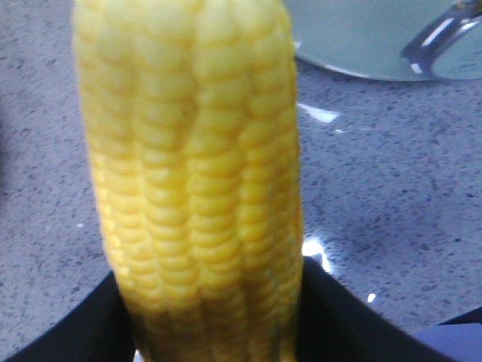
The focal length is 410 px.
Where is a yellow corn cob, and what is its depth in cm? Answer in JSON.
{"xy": [186, 81], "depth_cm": 7.0}
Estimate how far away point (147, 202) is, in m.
0.079
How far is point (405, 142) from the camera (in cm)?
24.1
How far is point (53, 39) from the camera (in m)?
0.254
